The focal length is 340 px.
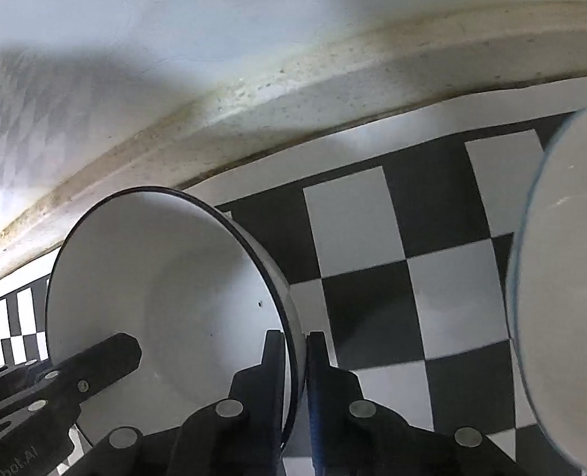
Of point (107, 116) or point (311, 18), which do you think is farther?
point (107, 116)

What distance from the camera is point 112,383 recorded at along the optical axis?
0.403 ft

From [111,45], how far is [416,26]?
11.0 centimetres

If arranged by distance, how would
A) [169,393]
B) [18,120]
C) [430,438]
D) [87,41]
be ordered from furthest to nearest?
[169,393]
[18,120]
[87,41]
[430,438]

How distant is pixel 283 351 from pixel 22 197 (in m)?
0.19

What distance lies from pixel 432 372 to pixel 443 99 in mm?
119

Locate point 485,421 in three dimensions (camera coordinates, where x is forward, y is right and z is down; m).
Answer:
(0.115, 0.083, 0.078)

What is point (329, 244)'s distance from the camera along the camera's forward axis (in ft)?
0.48

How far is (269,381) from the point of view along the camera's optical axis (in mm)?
88

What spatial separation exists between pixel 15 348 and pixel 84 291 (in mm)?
235

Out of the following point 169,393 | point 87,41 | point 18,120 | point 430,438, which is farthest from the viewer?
point 169,393

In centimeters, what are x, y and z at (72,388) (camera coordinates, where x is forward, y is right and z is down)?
(10.4, -8.6, 5.7)

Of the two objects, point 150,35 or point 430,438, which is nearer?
point 430,438

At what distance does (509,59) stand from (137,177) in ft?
0.62

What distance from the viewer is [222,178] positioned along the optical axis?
16.8cm

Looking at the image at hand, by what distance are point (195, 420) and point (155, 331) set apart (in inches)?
3.61

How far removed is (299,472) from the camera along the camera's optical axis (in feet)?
0.46

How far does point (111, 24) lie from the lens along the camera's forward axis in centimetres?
8.3

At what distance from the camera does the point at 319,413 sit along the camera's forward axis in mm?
75

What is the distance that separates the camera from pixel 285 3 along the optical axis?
9.6cm

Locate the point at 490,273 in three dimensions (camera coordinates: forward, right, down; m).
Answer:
(0.122, 0.079, 0.014)

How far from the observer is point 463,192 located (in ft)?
0.42

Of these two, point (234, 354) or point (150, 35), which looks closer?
point (150, 35)
